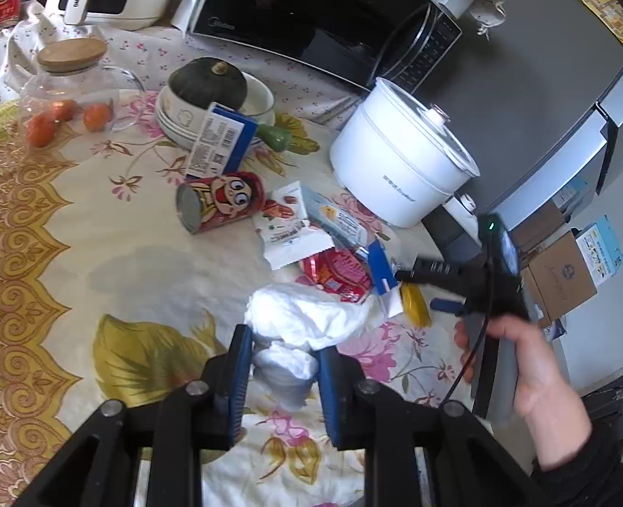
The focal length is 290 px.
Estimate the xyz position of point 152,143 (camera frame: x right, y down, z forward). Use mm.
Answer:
(-201, -145, 306)

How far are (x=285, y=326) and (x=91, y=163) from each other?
303 millimetres

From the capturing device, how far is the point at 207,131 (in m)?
0.27

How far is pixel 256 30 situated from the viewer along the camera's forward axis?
320 mm

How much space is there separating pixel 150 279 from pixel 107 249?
0.170ft

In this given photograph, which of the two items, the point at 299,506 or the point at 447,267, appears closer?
the point at 299,506

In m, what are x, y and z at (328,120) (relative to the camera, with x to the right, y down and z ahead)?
(0.041, -0.287, 0.571)

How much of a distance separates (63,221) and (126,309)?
11.4cm

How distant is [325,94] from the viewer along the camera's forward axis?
0.51 m

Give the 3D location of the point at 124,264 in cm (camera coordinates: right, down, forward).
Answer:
(-16.7, 0.9, 21.6)

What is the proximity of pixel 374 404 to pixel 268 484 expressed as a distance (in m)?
0.19

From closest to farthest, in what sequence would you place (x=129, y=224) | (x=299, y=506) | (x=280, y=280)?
(x=299, y=506)
(x=129, y=224)
(x=280, y=280)

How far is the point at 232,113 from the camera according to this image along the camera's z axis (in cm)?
27.0

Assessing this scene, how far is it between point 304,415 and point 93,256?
243 mm

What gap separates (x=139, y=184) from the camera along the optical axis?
0.875ft

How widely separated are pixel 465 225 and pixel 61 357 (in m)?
0.62

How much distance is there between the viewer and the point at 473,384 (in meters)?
0.22

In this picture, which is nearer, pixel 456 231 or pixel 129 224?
pixel 129 224

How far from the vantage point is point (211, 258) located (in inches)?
10.67

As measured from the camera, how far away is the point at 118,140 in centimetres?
27.7

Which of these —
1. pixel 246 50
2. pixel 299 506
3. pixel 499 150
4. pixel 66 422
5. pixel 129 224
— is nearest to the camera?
pixel 66 422

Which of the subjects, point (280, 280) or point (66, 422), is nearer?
point (66, 422)

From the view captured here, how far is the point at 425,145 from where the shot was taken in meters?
0.35
